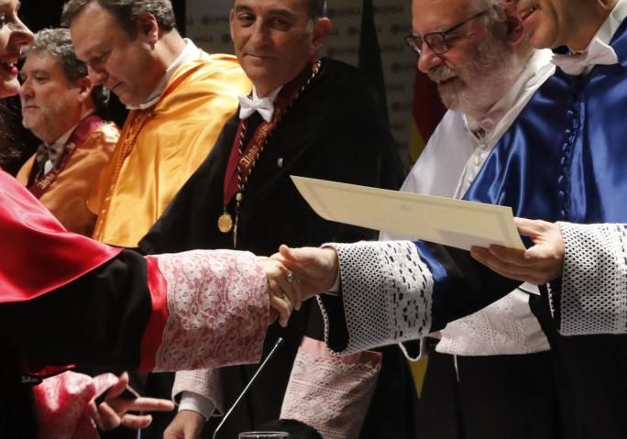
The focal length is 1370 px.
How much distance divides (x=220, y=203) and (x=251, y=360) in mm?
1433

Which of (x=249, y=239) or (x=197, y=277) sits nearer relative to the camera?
(x=197, y=277)

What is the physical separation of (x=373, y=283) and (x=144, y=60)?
2106 millimetres

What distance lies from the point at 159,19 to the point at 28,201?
2.32 m

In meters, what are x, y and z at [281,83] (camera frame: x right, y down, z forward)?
(-0.09, -0.37, 3.75)

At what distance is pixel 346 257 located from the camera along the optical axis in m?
2.48

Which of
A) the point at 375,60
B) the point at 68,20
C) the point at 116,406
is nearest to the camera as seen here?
the point at 116,406

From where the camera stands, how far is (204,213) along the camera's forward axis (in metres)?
3.72

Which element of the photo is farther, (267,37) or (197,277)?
(267,37)

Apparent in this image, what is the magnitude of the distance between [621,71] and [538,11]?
206 mm

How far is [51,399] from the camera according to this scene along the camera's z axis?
8.03 ft

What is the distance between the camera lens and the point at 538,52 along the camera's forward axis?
319 cm

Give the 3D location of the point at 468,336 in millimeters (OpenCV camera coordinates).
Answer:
(332, 251, 2932)

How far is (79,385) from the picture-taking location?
247 centimetres

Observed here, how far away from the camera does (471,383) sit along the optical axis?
2.95m

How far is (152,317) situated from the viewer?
2.19 meters

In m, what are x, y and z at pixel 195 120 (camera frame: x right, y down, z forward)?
(-0.36, -0.31, 4.22)

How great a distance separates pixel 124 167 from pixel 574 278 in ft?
7.84

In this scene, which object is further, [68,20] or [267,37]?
[68,20]

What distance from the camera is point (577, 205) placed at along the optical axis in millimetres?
2595

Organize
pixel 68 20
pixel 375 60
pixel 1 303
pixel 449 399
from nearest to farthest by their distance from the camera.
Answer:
pixel 1 303, pixel 449 399, pixel 68 20, pixel 375 60

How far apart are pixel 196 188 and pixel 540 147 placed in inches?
50.7

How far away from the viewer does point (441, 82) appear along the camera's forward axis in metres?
3.17
